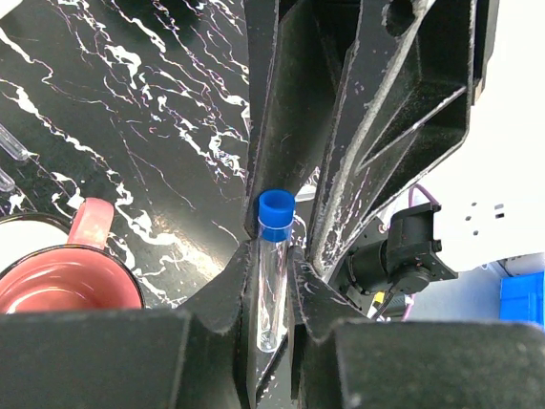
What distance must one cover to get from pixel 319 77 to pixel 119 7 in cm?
41.7

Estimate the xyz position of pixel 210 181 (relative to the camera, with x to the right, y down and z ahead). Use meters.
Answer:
(-0.073, -0.028, 0.440)

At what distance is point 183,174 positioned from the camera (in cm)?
42.3

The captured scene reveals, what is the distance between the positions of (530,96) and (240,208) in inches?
19.43

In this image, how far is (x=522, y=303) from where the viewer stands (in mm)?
667

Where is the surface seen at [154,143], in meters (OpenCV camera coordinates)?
(-0.131, -0.067, 0.416)

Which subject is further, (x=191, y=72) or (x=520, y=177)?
(x=520, y=177)

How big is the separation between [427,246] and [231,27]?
1.353 ft

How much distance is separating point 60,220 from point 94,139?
9.2cm

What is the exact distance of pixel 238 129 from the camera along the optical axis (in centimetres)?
49.1

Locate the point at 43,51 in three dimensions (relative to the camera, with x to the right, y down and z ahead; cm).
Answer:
(-23.4, -15.6, 38.1)

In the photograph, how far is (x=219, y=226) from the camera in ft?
1.399

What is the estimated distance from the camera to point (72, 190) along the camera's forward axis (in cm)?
35.1

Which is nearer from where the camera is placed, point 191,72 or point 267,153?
point 267,153

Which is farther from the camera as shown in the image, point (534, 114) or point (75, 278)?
point (534, 114)

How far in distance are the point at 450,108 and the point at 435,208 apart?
29.2 centimetres

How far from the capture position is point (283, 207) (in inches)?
5.14

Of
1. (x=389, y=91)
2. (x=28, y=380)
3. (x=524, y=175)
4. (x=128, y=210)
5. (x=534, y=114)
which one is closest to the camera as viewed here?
(x=28, y=380)

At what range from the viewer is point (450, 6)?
10.4cm

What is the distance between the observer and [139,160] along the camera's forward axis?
0.399m

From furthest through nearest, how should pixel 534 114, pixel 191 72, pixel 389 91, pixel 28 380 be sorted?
pixel 534 114
pixel 191 72
pixel 389 91
pixel 28 380

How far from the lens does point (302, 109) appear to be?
14.0 centimetres

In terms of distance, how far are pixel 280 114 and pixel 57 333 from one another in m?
0.110
